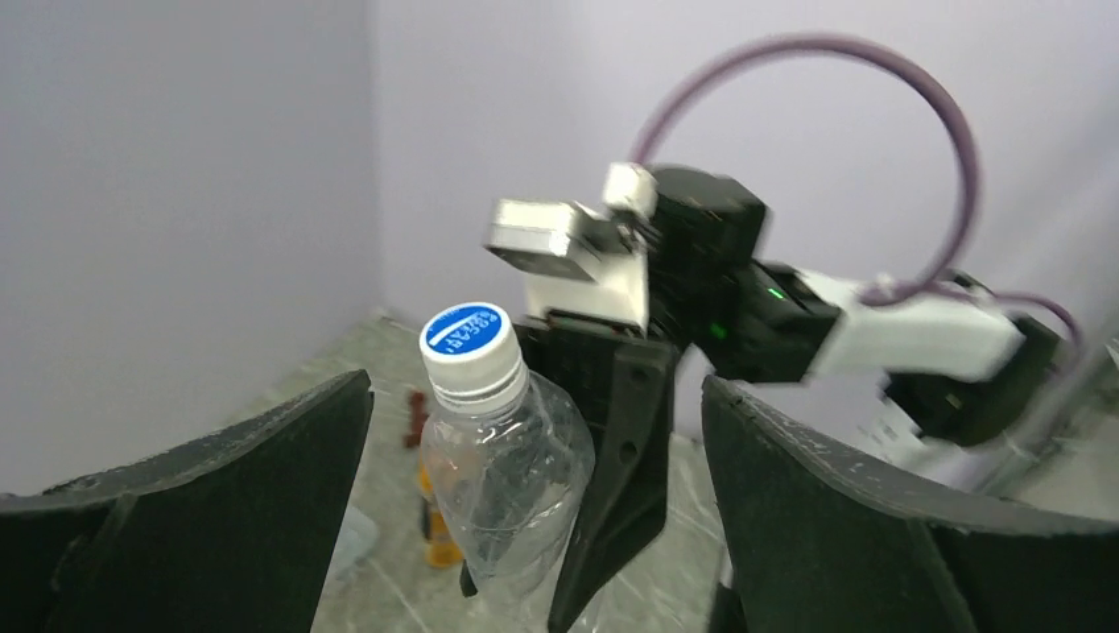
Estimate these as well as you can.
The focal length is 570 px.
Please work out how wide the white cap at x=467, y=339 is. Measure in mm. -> Roughly 30 mm
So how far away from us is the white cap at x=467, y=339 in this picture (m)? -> Roughly 0.176 m
